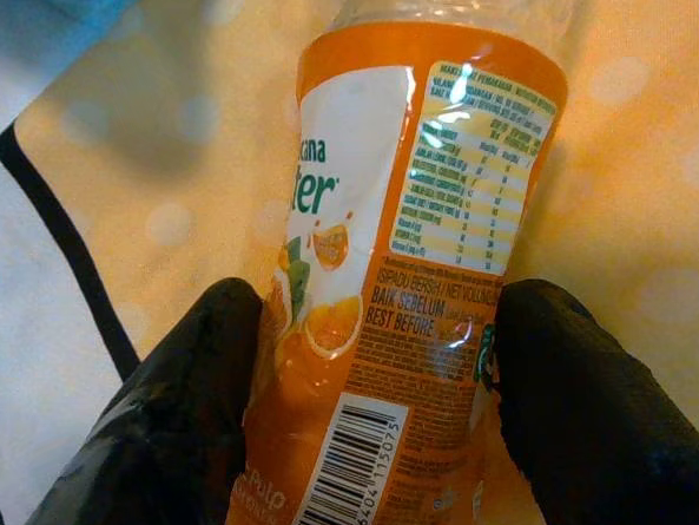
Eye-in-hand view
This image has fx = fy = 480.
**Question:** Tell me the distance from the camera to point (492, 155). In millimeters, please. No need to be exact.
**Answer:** It's roughly 77 mm from the lens.

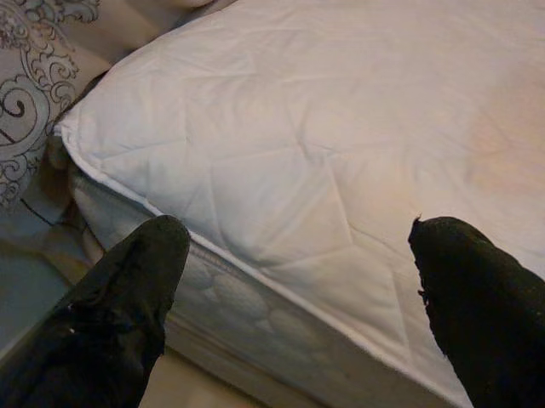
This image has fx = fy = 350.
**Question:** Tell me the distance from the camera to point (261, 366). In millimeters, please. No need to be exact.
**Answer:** It's roughly 486 mm from the lens.

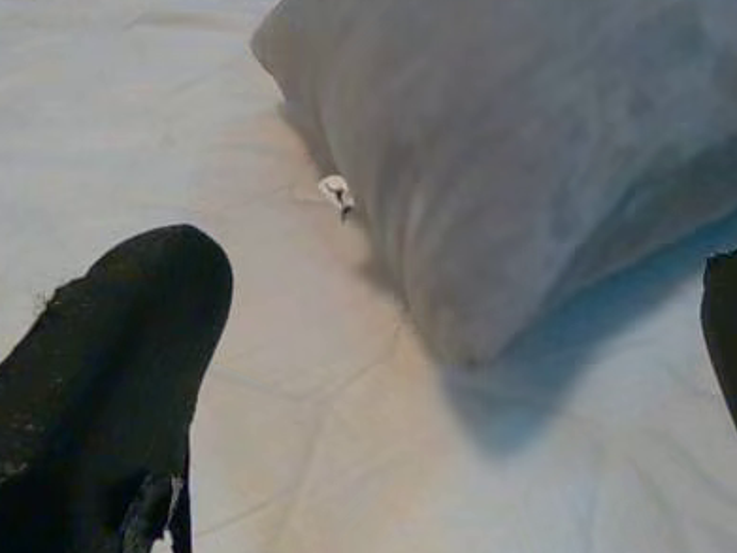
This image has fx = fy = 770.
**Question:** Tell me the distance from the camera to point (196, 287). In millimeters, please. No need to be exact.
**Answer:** It's roughly 93 mm from the lens.

